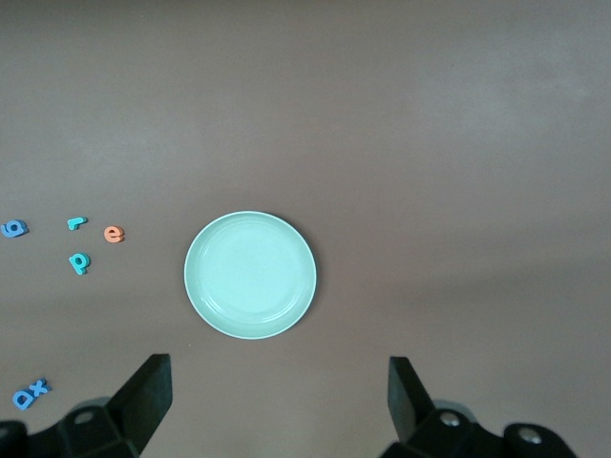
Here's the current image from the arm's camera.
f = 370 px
(1) If you stretched a string from point column 547, row 97 straight to point column 422, row 44, how long would it be? Tell me briefly.
Solution: Roughly 7.8 inches.
(2) What is the Euclidean distance between point column 400, row 129 and point column 590, row 26? Tell me briefly.
Solution: The distance is about 11.7 inches.
(3) Please report the distance between the lens and point column 285, row 185. Tell me briefly.
Solution: 22.0 inches from the camera.
(4) From where this photo was taken, how far away is point column 444, row 250? Tell me briefly.
Solution: Its depth is about 22.4 inches.
